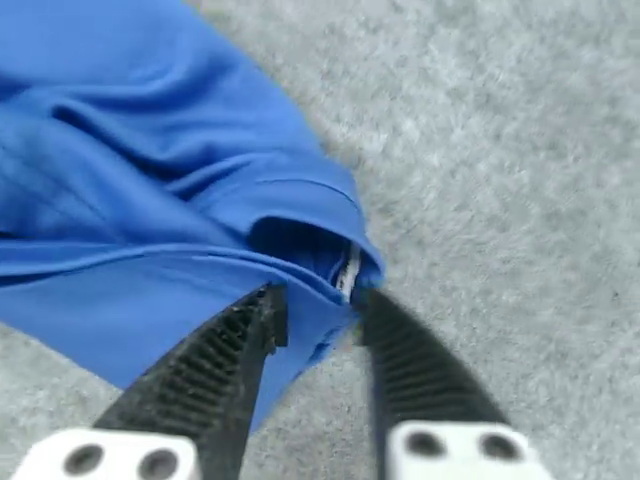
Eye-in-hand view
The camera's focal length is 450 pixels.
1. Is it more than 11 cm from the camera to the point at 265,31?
Yes.
